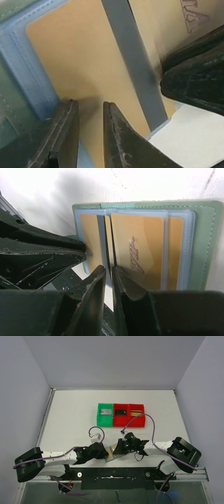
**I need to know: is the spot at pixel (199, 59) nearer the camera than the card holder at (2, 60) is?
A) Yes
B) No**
B)

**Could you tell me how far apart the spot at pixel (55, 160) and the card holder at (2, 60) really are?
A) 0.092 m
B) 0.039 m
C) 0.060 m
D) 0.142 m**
C)

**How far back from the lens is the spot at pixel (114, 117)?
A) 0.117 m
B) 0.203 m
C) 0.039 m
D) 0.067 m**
A)

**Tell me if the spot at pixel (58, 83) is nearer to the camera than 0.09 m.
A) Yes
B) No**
B)

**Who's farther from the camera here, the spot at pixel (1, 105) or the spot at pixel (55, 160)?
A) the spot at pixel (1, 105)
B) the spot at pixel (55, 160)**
A)

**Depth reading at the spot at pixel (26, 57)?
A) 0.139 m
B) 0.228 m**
A)

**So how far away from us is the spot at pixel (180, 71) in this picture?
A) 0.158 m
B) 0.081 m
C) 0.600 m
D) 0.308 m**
A)

